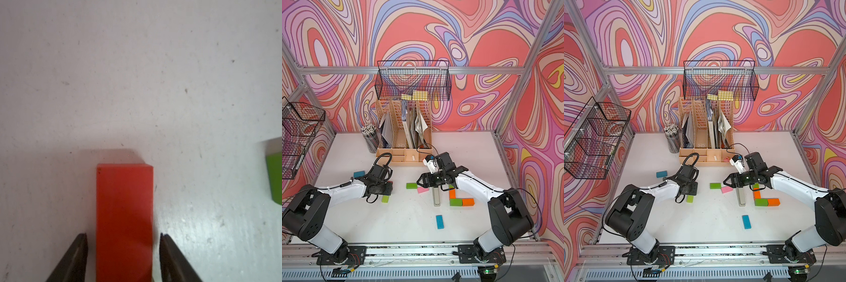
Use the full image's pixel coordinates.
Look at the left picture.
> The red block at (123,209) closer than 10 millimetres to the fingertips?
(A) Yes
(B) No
(B) No
